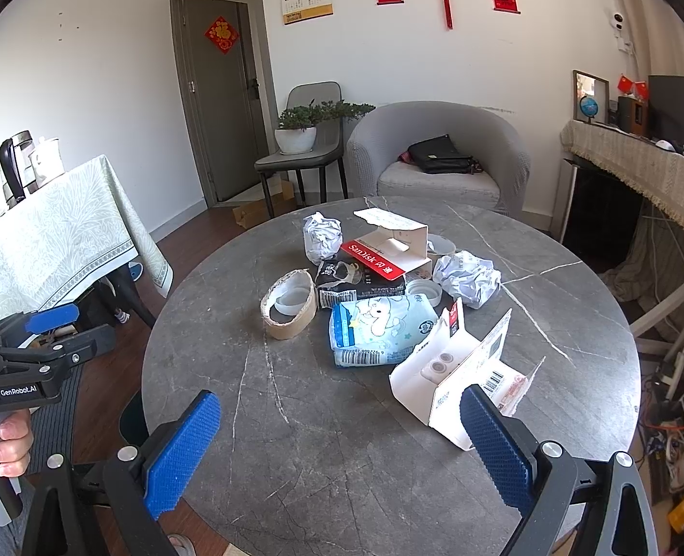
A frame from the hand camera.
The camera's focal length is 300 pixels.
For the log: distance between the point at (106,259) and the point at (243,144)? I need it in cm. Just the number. 232.1
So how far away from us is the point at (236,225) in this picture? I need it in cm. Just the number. 190.0
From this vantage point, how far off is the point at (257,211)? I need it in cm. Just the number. 180.5
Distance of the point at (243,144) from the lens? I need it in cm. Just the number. 250.8
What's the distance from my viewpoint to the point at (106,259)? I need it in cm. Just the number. 56.1
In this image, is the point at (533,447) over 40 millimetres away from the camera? Yep
